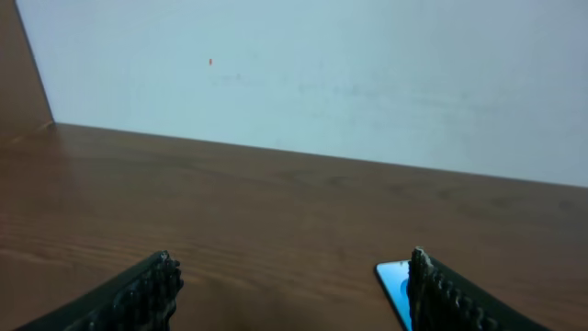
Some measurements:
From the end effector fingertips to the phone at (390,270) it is 12.0 in.
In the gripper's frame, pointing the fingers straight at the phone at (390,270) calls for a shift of 4.5 in to the right and 7.9 in down.
